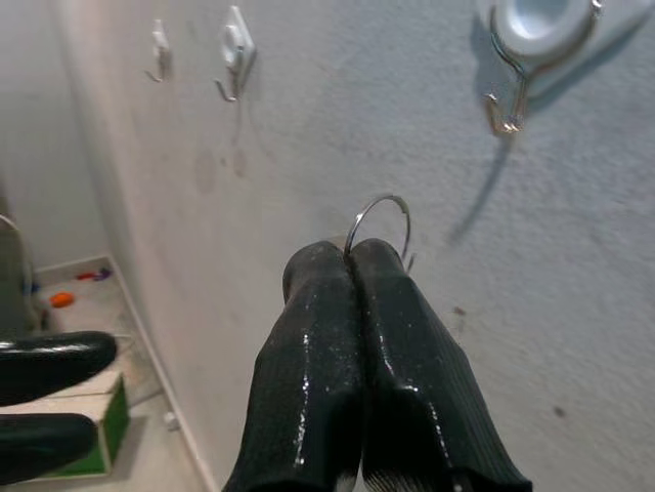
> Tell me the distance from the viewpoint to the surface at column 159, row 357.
Looks like 145.9 cm.
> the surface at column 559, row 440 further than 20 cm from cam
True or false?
false
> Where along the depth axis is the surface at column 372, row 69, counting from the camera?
19.8 cm from the camera.
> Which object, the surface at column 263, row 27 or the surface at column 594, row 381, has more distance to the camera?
The surface at column 263, row 27 is the more distant one.
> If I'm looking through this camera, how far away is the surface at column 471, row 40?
Somewhere near 14.7 cm.
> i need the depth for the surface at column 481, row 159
Roughly 15.5 cm.
